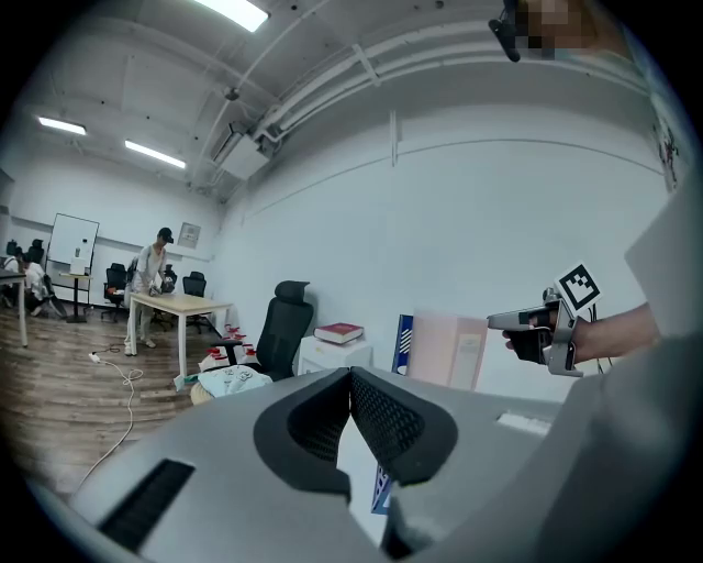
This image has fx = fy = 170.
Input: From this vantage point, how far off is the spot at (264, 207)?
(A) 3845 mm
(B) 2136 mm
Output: B
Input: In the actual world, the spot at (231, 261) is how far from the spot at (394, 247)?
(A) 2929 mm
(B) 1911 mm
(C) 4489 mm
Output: A
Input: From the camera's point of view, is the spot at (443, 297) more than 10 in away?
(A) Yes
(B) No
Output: A
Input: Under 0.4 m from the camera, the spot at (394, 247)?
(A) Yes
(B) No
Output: B
